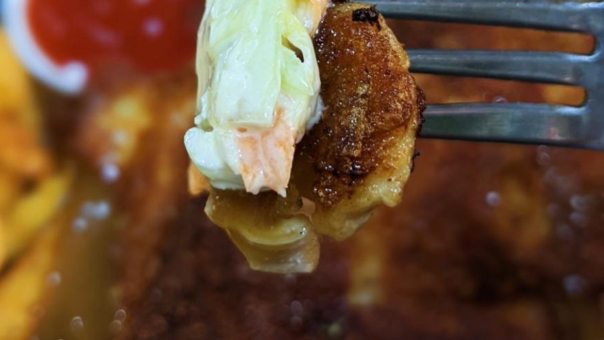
How far does the grilled chicken piece at pixel (x=335, y=149) extend at its longest? Roughly is fine. Spell it out.

Three centimetres.

Length of the straight line joining the grilled chicken piece at pixel (x=335, y=149) and the food on fork at pixel (x=296, y=91)? Roughly is fine. Spell it out.

One centimetre.

distance camera the food on fork at pixel (x=296, y=91)
Roughly is fine. Spell it out.

Eleven centimetres.

Camera distance of the shredded cabbage at pixel (x=259, y=50)? Roughly is fine. Spell it out.

Eleven centimetres.

Check whether the grilled chicken piece at pixel (x=335, y=149) measures more than 3 centimetres from side to side. Yes or no?

No.

